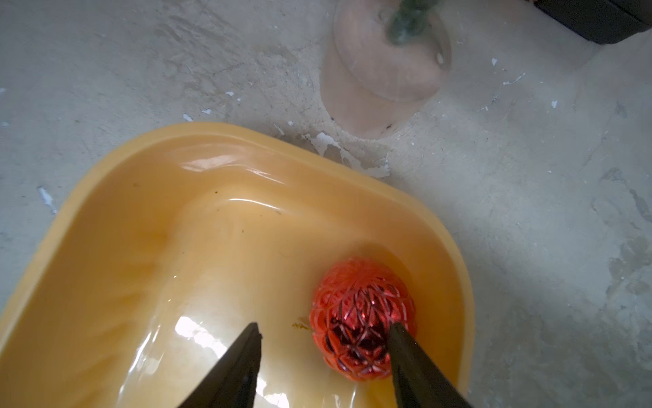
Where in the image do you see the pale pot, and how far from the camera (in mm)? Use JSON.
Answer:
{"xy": [384, 71], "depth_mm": 130}

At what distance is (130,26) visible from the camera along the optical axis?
0.16 metres

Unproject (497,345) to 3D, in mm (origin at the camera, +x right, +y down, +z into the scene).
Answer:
(130, 99, 171)

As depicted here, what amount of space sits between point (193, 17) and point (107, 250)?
160mm

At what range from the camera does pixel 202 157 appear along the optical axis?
0.330 feet

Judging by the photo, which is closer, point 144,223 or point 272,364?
point 144,223

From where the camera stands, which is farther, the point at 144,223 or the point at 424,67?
the point at 424,67

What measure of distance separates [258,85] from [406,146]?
12.0 cm

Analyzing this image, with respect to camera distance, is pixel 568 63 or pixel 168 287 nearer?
pixel 168 287

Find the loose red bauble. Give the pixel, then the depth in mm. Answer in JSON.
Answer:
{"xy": [357, 296], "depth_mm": 111}

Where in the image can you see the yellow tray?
(211, 129)

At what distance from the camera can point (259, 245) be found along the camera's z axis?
0.477 ft

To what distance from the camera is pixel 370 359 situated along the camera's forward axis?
10.6 centimetres

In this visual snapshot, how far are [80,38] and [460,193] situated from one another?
0.29 m

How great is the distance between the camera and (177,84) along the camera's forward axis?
0.16 metres

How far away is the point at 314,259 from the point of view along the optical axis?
0.493ft

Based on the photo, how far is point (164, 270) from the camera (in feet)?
0.43

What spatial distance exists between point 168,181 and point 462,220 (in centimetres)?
19.7

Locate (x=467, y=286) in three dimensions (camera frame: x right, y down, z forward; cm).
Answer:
(6.5, 3.5, 10.3)

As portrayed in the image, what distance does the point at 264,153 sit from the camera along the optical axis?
0.10 metres
